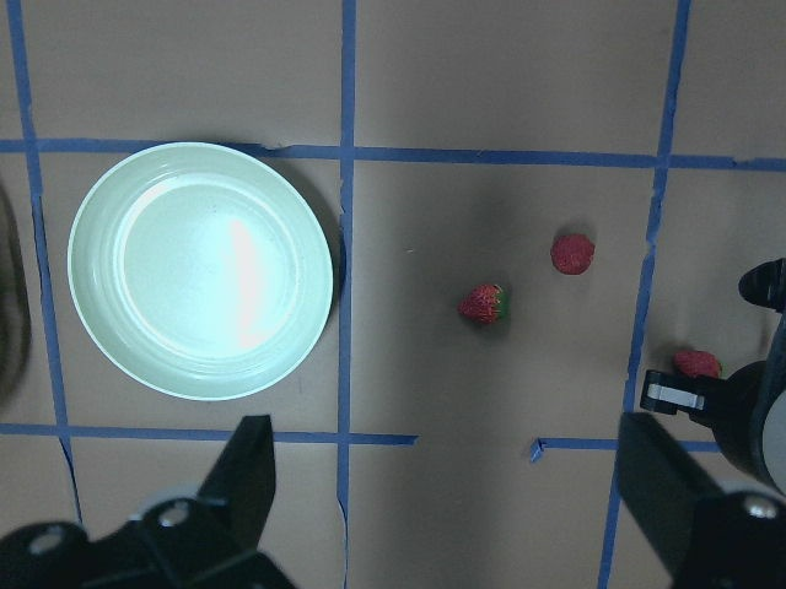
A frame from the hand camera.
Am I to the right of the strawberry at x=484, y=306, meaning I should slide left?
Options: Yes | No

No

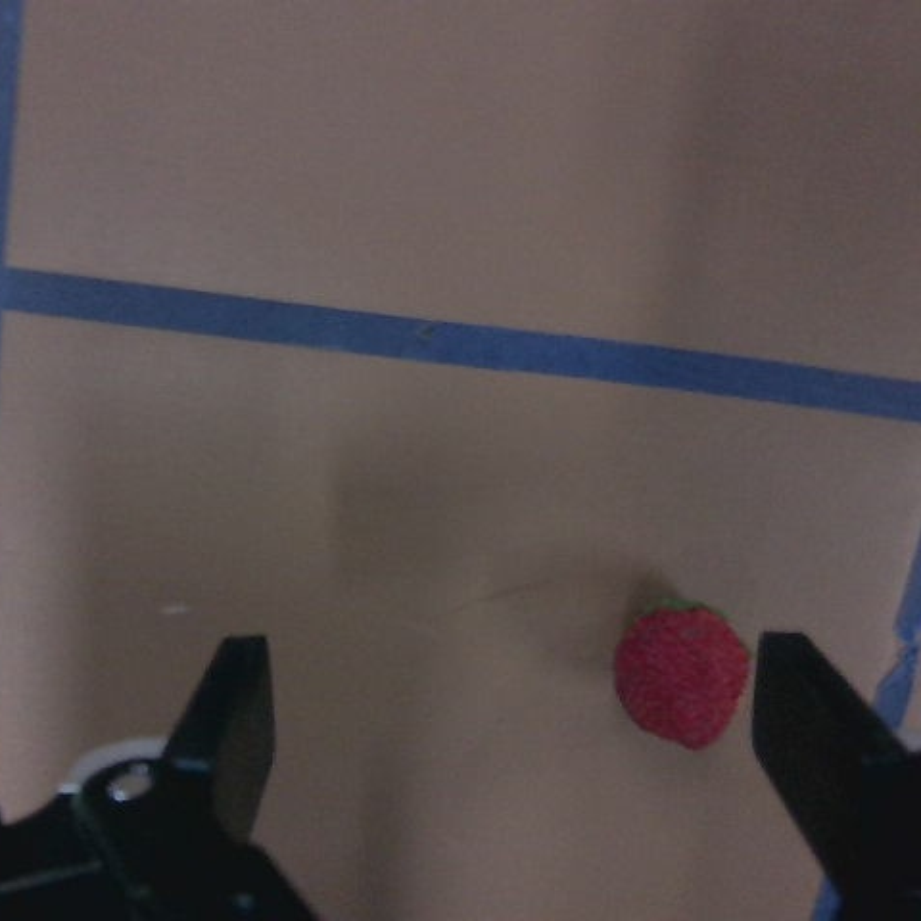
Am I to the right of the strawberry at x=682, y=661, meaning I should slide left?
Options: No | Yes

No

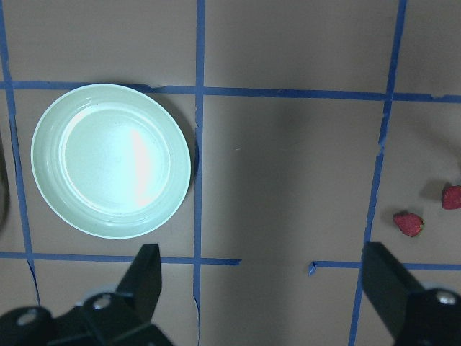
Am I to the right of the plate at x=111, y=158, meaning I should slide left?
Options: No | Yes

Yes

